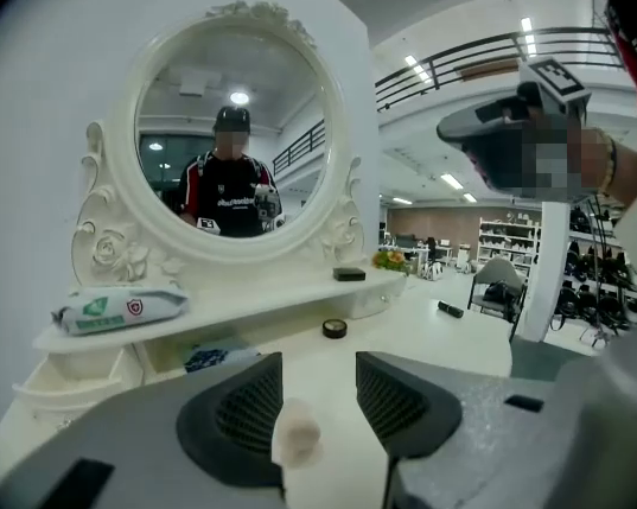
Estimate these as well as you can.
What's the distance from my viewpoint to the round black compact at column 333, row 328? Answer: 13.0in.
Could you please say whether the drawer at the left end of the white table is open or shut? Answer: It is open.
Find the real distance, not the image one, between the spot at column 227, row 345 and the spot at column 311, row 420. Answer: 8.1in.
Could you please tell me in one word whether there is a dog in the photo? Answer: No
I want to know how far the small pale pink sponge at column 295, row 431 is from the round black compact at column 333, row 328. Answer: 8.1in.
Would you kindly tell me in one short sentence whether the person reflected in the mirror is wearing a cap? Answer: Yes, the person in the mirror is wearing a dark cap.
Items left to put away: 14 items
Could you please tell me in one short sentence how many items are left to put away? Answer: There are 14 items left to put away.
